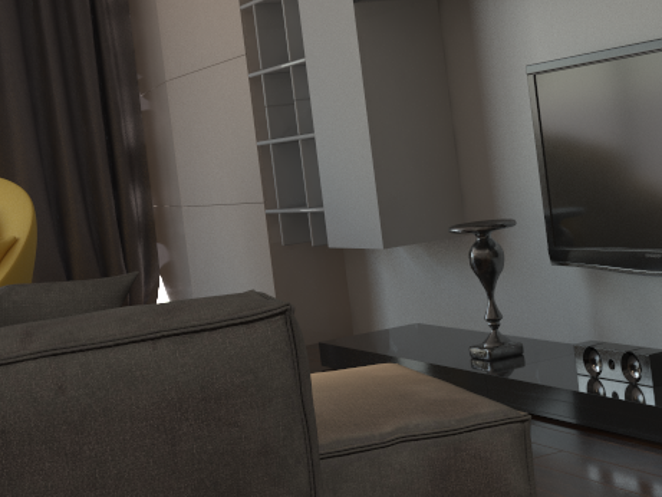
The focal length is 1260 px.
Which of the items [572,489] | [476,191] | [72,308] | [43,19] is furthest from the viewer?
[43,19]

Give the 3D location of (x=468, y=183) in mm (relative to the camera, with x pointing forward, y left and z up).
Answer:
(5006, -547, 261)

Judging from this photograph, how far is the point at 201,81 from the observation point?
253 inches

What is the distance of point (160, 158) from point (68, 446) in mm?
5795

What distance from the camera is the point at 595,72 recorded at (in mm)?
3987

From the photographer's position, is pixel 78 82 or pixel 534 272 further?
pixel 78 82

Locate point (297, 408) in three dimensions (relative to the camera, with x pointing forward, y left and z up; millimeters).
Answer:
(1882, 49, -235)

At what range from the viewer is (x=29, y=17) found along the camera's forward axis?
7.63 meters

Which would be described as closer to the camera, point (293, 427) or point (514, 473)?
point (293, 427)

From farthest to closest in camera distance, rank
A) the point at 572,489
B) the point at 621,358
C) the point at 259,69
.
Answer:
the point at 259,69
the point at 621,358
the point at 572,489

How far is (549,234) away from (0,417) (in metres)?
2.87

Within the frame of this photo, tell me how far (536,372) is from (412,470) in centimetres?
193

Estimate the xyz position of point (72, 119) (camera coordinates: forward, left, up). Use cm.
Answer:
(775, 159, 79)

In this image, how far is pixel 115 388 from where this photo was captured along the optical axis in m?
1.79

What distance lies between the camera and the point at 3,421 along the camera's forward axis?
68.7 inches

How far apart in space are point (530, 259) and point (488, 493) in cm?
250

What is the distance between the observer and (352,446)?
2.23 meters

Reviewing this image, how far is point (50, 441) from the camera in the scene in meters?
1.76

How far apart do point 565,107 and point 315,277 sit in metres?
2.15

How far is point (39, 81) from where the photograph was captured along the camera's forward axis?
25.2 feet

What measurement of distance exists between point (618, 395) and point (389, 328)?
2.24 metres

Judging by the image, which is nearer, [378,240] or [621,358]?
[621,358]

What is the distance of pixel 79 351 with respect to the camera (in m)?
1.80
